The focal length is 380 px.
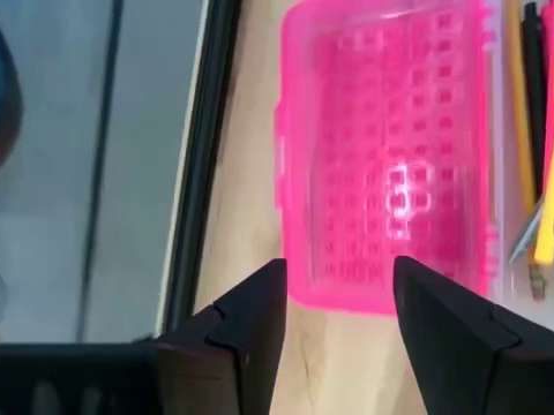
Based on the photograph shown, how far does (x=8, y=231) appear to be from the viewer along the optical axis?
1983 millimetres

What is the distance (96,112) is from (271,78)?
148.1 centimetres

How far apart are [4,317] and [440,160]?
2420 millimetres

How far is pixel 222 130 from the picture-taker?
0.337 metres

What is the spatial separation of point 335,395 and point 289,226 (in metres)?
0.136

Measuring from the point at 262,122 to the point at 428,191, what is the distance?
14.7 cm

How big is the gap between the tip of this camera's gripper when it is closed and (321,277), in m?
0.181

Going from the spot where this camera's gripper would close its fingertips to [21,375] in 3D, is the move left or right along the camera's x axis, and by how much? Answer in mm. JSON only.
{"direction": "left", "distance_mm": 44}

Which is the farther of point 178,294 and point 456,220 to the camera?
point 178,294

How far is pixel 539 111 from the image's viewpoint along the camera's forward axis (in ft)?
0.654

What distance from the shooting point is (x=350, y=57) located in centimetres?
27.2

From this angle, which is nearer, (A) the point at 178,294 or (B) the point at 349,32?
(B) the point at 349,32

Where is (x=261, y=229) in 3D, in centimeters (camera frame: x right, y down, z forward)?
(-1.2, 1.9, 31.6)

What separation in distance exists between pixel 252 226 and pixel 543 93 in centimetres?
22.6

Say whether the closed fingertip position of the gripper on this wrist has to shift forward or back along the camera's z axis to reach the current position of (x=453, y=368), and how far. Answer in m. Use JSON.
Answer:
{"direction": "back", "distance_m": 0.039}

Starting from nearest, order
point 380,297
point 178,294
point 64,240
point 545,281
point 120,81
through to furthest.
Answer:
1. point 545,281
2. point 380,297
3. point 178,294
4. point 120,81
5. point 64,240

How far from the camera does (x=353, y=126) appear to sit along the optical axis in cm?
27.1

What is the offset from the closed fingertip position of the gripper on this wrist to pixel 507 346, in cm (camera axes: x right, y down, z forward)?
(1.7, 0.2, -5.3)

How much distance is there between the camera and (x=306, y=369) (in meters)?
0.295

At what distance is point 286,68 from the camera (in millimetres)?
277

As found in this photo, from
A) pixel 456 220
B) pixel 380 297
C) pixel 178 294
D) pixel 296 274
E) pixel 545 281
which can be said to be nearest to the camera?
pixel 545 281

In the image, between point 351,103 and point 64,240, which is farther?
point 64,240

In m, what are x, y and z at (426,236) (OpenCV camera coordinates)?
(0.101, 0.020, 0.244)

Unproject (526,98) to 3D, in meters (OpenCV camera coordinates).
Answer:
(0.146, -0.064, 0.206)

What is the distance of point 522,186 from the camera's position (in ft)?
0.663

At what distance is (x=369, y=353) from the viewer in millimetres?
268

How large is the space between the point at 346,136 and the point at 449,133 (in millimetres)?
72
